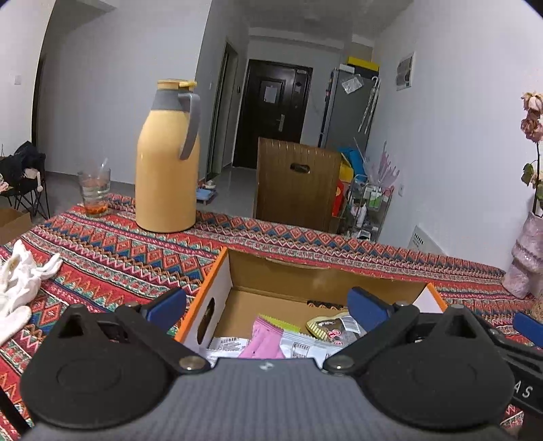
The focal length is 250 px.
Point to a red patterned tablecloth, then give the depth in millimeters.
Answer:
(119, 258), 384 millimeters

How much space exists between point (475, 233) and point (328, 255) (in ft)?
2.83

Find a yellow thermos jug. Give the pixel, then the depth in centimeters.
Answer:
(168, 159), 43.9 centimeters

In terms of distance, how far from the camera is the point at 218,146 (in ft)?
12.21

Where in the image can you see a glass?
[94, 193]

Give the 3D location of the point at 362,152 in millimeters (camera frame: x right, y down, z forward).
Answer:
(1127, -881, 2770)

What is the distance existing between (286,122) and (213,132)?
1.60m

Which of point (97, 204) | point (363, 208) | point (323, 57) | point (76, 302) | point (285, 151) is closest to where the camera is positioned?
point (76, 302)

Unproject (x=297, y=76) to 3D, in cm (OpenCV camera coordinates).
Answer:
(54.4, -271.7, 400.5)

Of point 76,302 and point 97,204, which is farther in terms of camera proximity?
point 97,204

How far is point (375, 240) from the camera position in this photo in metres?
2.04

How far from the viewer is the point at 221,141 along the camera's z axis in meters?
3.80

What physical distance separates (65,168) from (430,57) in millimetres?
4339

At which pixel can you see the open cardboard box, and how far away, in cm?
(217, 271), 30.2 cm

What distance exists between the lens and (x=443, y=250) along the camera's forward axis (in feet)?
3.60

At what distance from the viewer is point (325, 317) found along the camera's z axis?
1.082ft

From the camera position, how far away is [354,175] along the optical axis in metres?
2.48

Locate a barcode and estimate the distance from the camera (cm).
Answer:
[305,348], 20.7 cm

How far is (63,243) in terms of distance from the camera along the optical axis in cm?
37.5

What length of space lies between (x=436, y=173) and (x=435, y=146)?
0.623 ft

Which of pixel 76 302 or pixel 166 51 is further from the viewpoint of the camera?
pixel 166 51

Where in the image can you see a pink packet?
(266, 339)

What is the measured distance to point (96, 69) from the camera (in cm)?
213.6
